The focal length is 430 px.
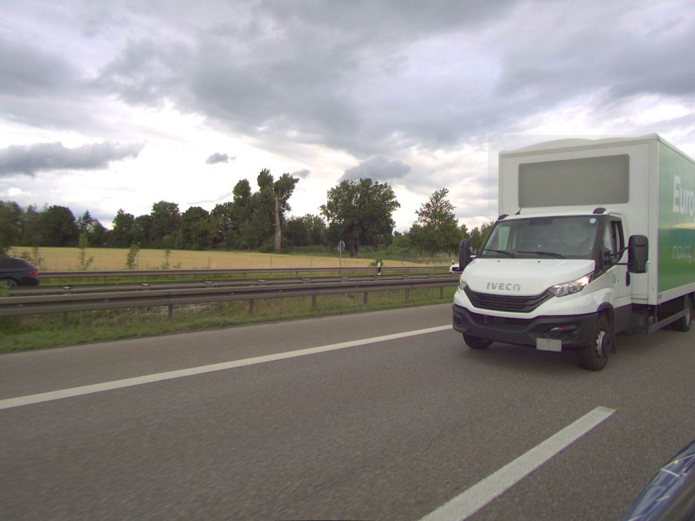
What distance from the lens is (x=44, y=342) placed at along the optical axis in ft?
22.7

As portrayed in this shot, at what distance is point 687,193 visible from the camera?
26.1ft

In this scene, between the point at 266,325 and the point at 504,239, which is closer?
the point at 504,239

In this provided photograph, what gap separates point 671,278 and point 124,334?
942cm

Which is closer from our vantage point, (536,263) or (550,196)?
(536,263)

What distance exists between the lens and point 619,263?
6339mm

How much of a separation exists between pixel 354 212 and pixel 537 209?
65.9 metres

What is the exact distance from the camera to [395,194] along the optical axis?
260 feet

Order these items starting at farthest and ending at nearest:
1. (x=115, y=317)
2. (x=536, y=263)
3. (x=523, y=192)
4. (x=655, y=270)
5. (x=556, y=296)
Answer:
1. (x=115, y=317)
2. (x=523, y=192)
3. (x=655, y=270)
4. (x=536, y=263)
5. (x=556, y=296)

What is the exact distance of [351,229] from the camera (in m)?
77.0

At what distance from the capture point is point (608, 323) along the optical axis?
605 centimetres

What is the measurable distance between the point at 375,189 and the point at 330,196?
8334 mm

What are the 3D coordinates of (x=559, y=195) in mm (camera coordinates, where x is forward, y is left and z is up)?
(7986, -3826, 1132)

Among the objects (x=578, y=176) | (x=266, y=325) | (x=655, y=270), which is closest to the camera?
(x=655, y=270)

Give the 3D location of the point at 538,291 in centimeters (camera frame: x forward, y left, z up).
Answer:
(601, -260, -41)

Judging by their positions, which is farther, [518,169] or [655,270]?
[518,169]

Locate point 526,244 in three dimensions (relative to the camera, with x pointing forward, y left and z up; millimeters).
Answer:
(8313, -3381, 296)

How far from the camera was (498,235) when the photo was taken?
7.70m

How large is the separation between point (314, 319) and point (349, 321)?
0.85 metres

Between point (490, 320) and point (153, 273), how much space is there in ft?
67.9

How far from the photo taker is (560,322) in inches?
225

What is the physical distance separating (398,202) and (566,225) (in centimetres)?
7242

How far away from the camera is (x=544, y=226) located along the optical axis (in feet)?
26.5
